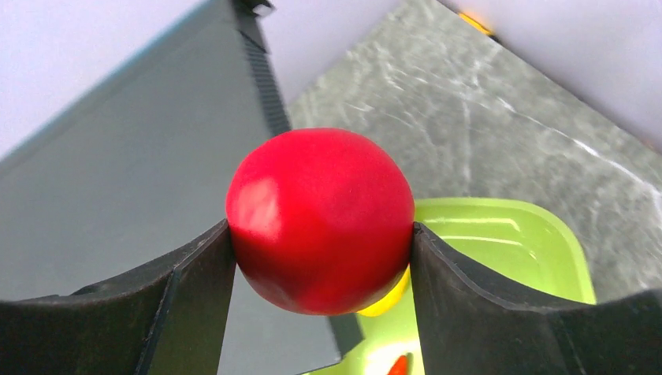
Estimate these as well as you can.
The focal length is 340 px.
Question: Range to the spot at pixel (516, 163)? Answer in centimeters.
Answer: 42.4 cm

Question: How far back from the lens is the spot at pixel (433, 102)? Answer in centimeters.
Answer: 51.4 cm

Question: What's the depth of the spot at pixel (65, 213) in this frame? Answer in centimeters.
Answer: 31.7 cm

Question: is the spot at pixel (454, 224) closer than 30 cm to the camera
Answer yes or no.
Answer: No

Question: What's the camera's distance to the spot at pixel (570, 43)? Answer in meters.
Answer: 0.371 m

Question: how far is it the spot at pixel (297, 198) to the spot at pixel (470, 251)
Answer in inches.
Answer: 13.7 in

